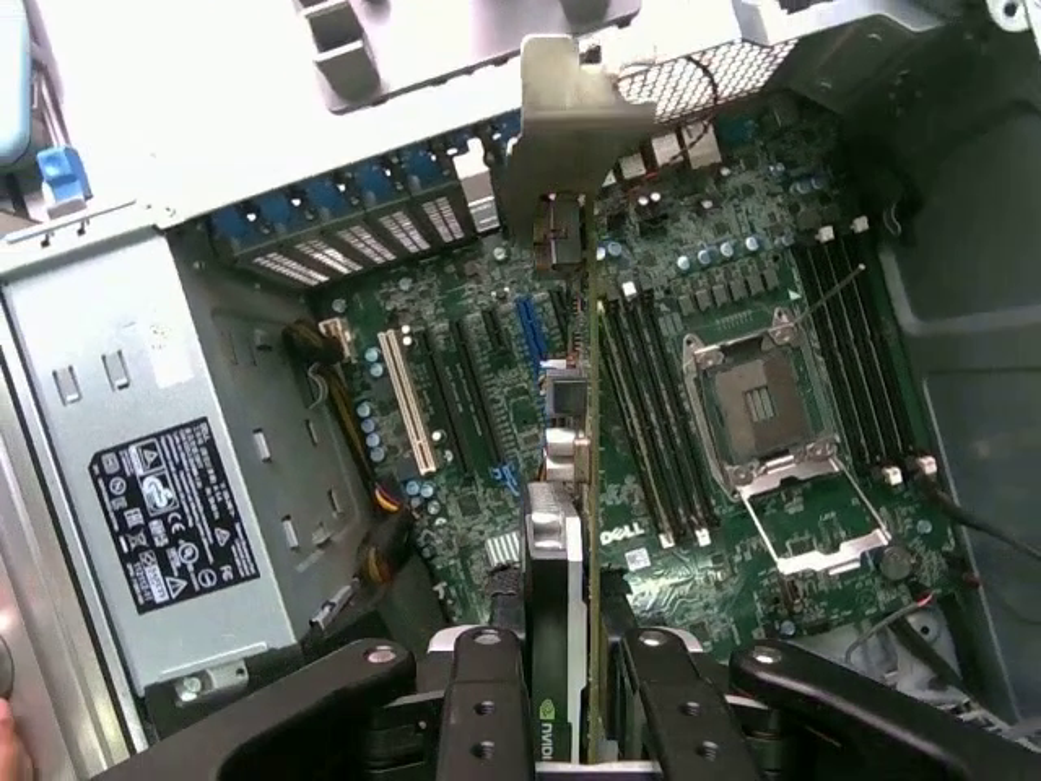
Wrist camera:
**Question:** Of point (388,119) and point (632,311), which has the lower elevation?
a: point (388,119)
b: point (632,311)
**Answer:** b: point (632,311)

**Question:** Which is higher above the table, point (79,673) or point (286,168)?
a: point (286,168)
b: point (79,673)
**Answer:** a: point (286,168)

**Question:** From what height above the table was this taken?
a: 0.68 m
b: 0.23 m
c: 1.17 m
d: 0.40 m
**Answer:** d: 0.40 m

